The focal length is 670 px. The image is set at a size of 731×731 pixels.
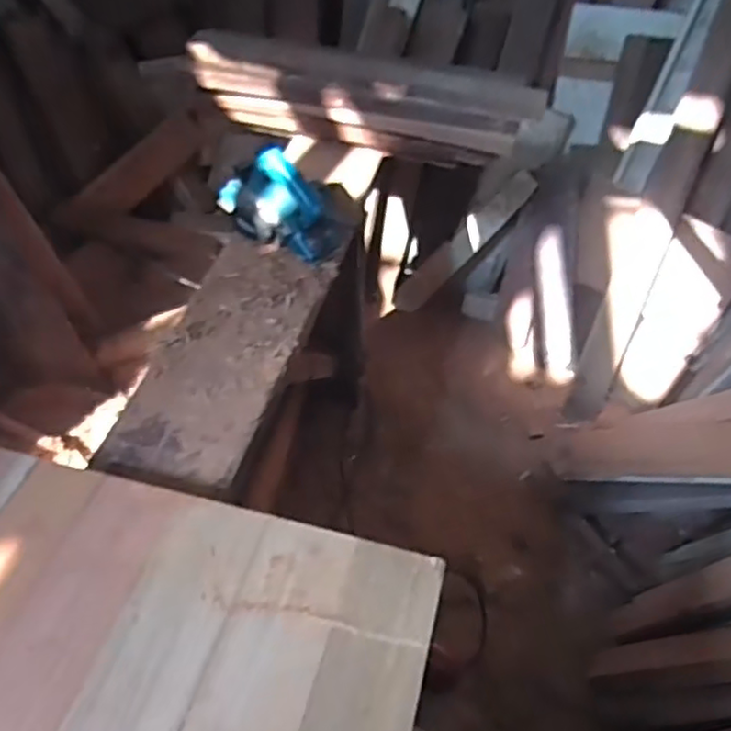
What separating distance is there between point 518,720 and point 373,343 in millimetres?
1035

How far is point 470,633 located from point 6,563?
0.973m

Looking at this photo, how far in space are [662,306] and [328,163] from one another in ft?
3.453

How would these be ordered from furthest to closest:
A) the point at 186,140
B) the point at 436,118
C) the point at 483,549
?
the point at 186,140
the point at 483,549
the point at 436,118

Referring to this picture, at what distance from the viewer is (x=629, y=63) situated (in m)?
1.857

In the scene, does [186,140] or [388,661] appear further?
[186,140]

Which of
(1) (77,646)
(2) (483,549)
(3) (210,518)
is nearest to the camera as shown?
(1) (77,646)

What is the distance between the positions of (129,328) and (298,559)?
3.764 ft

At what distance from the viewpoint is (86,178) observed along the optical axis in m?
2.050

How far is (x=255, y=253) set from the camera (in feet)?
3.916

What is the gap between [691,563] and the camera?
1525 mm

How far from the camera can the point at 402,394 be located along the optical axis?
196.2cm

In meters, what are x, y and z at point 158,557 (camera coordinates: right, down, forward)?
(-0.238, 0.221, 0.770)

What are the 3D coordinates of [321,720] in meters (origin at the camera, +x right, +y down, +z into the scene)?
(-0.043, 0.351, 0.662)

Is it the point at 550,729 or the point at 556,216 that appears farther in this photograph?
the point at 556,216

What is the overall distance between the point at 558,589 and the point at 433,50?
151.8cm

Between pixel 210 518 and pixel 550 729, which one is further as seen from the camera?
pixel 550 729

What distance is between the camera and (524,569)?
1588 millimetres

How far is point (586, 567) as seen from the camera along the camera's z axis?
1.572 m

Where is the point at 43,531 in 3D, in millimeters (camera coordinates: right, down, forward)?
(-371, 191, 772)

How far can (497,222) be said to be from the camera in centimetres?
195.2

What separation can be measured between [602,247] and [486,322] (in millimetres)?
414

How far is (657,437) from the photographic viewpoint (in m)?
1.625
